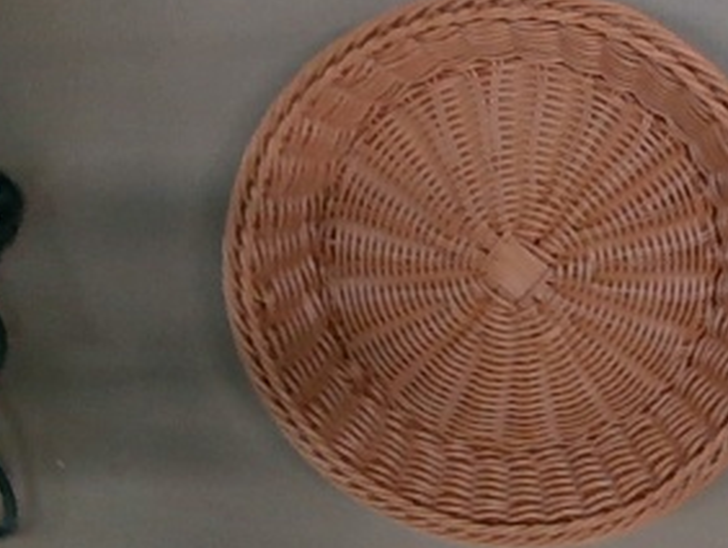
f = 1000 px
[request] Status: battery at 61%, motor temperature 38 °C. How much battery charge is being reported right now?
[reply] The battery is at 61%.
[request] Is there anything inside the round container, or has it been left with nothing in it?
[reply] It is empty.
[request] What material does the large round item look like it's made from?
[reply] It seems to be made of woven wicker or a similar wicker-like material.
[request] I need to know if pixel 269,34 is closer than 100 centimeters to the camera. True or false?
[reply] true
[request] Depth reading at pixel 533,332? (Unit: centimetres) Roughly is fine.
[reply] 55 centimeters
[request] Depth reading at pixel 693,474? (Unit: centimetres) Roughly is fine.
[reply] 51 centimeters
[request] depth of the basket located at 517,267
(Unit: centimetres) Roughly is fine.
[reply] 54 centimeters
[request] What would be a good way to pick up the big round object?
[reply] Grip it gently by the rim.
